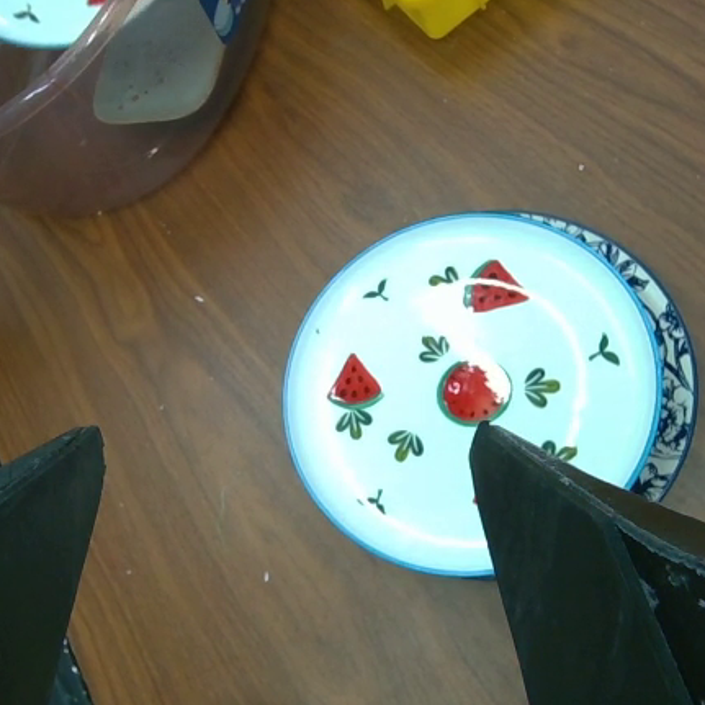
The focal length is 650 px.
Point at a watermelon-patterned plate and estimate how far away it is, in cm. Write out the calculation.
Pixel: (476, 318)
Edges: (307, 487), (629, 286)
Apparent span = sqrt((629 - 307)**2 + (487 - 286)**2) = 380 px
Physical span ~ 20.5 cm
Depth = focal length * physical span / apparent span = 650 * 20.5 / 380 = 35.1 cm
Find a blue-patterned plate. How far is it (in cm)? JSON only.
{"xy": [679, 408], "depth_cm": 32.6}
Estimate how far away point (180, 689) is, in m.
0.42
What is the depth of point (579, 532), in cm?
9.4
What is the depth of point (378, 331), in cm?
39.7
